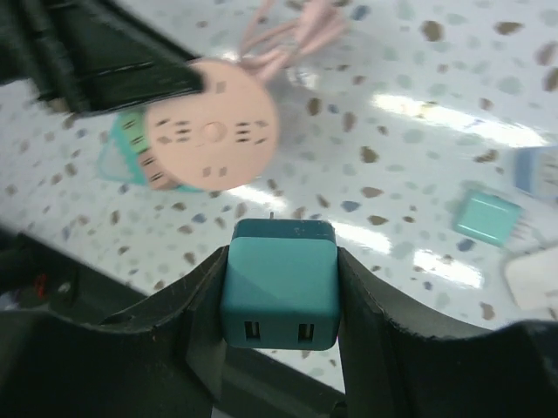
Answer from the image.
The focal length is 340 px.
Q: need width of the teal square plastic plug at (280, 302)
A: About 3.8cm.
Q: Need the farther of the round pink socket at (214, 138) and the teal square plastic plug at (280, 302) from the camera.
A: The round pink socket.
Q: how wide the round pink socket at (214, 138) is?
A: About 10.0cm.
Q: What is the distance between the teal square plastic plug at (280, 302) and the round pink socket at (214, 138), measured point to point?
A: About 18.0cm.
